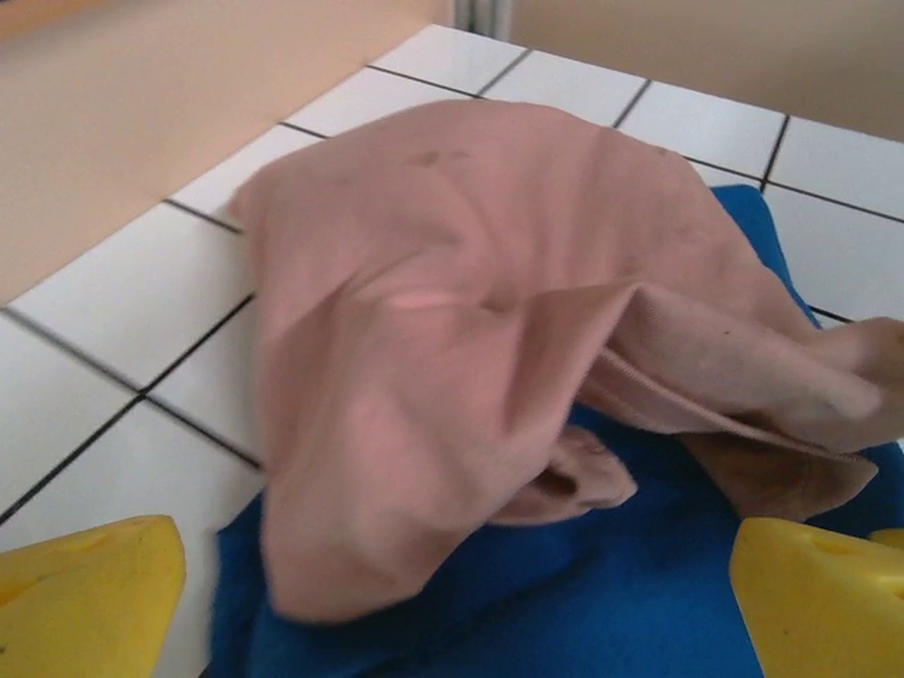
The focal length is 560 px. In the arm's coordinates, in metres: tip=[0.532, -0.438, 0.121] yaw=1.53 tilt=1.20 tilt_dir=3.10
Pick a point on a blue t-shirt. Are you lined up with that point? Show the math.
Blue t-shirt: at (636, 593)
Where the gripper would land, going straight down: (453, 662)
Error right in the image ~ 0.054 m
Error up in the image ~ 0.018 m
Image right, in the arm's axes = (cos(yaw), sin(yaw)) = (cos(1.53), sin(1.53)) = (0.041, 0.999)
Image up, in the arm's axes = (-sin(yaw), cos(yaw)) = (-0.999, 0.041)
Move = error right * image right + error up * image up = 0.054 * (0.041, 0.999) + 0.018 * (-0.999, 0.041) = (-0.016, 0.055) m
Target = tip + move = (0.532, -0.438) + (-0.016, 0.055) = (0.516, -0.383) m
Length of the move = sqrt((-0.016)**2 + 0.055**2) = 0.057 m
Lined up (within 0.02 m)? 0.057 >= 0.02, so no
